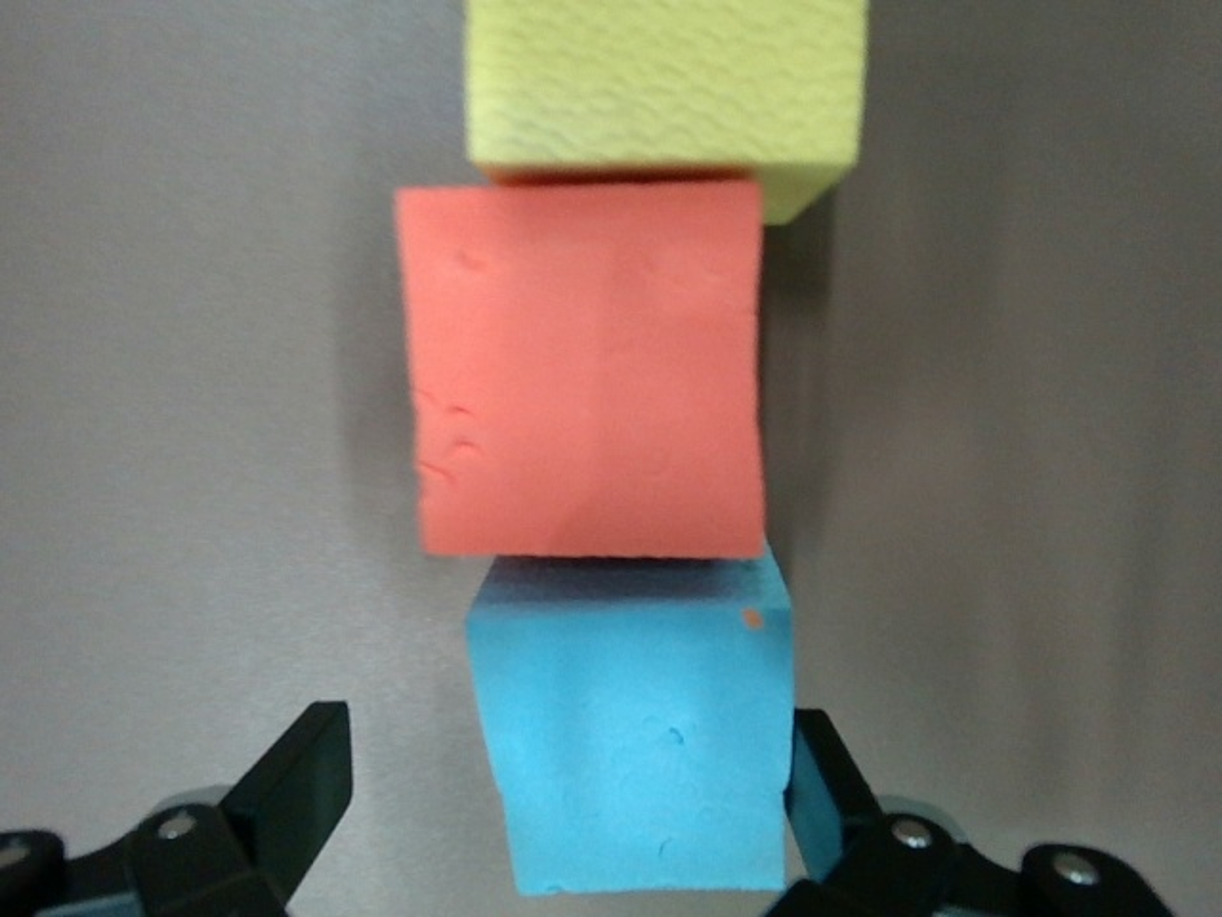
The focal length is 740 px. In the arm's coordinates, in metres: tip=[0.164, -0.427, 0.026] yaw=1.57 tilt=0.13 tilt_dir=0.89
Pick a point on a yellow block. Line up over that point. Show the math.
Yellow block: pixel (583, 86)
Spot straight below the gripper: (570, 746)
Error right in the image ≈ 0.004 m
Error up in the image ≈ 0.127 m
Image right, in the arm's axes = (cos(yaw), sin(yaw)) = (cos(1.57), sin(1.57)) = (0.001, 1.000)
Image up, in the arm's axes = (-sin(yaw), cos(yaw)) = (-1.000, 0.001)
Move = error right × image right + error up × image up = 0.004 × (0.001, 1.000) + 0.127 × (-1.000, 0.001) = (-0.127, 0.004) m
Target = tip + move = (0.164, -0.427) + (-0.127, 0.004) = (0.037, -0.423) m
Distance to move = √((-0.127)² + 0.004²) = 0.127 m
Lined up before moving (within 0.02 m)? 0.127 ≥ 0.02, so no
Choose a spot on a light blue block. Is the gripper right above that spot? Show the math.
Light blue block: pixel (634, 679)
Spot straight below the gripper: (570, 746)
Error right in the image ≈ 0.011 m
Error up in the image ≈ 0.028 m
Image right, in the arm's axes = (cos(yaw), sin(yaw)) = (cos(1.57), sin(1.57)) = (0.001, 1.000)
Image up, in the arm's axes = (-sin(yaw), cos(yaw)) = (-1.000, 0.001)
Move = error right × image right + error up × image up = 0.011 × (0.001, 1.000) + 0.028 × (-1.000, 0.001) = (-0.028, 0.011) m
Target = tip + move = (0.164, -0.427) + (-0.028, 0.011) = (0.136, -0.416) m
Distance to move = √((-0.028)² + 0.011²) = 0.030 m
Lined up (within 0.02 m)? 0.030 ≥ 0.02, so no
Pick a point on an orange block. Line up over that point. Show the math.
Orange block: pixel (583, 323)
Spot straight below the gripper: (570, 746)
Error right in the image ≈ 0.003 m
Error up in the image ≈ 0.092 m
Image right, in the arm's axes = (cos(yaw), sin(yaw)) = (cos(1.57), sin(1.57)) = (0.001, 1.000)
Image up, in the arm's axes = (-sin(yaw), cos(yaw)) = (-1.000, 0.001)
Move = error right × image right + error up × image up = 0.003 × (0.001, 1.000) + 0.092 × (-1.000, 0.001) = (-0.092, 0.003) m
Target = tip + move = (0.164, -0.427) + (-0.092, 0.003) = (0.072, -0.424) m
Distance to move = √((-0.092)² + 0.003²) = 0.092 m
Lined up before moving (within 0.02 m)? 0.092 ≥ 0.02, so no
